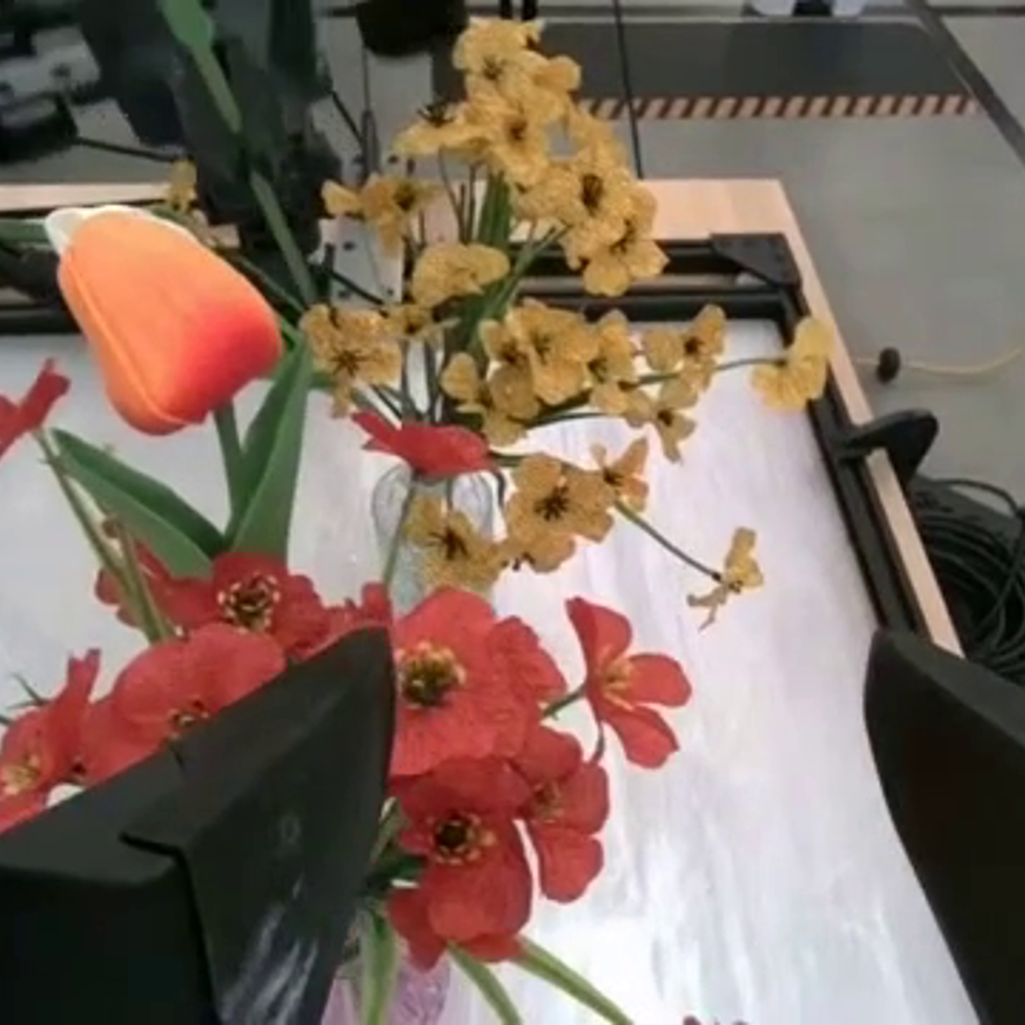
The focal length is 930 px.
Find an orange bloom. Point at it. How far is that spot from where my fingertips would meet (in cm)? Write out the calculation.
Where the fingertips would meet: pixel (641, 674), depth: about 10.9 cm
Orange bloom: pixel (172, 317), depth: about 17.3 cm
Ahead = object depth - fingertip depth = 17.3 - 10.9 = 6.4 cm
Right of the fingertips: about -8.2 cm
Down from the fingertips: about -5.6 cm
Straight-line distance = sqrt(ahead^2 + right^2 + down^2) = sqrt(6.4^2 + (-8.2)^2 + (-5.6)^2) = 11.8 cm
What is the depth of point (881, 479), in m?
0.602
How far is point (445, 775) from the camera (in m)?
0.166
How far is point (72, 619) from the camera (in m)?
0.521
